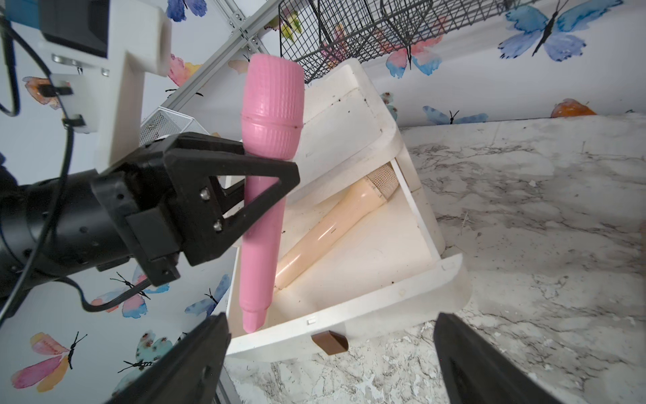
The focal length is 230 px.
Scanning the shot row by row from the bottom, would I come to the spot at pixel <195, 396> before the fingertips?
Yes.
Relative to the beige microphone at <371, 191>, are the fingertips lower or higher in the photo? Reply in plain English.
The fingertips are lower in the photo.
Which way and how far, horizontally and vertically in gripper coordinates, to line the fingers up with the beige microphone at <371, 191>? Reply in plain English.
You'd move 5.5 cm to the right and 2.6 cm down.
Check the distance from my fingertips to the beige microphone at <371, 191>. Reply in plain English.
About 19.9 cm from the beige microphone at <371, 191>.
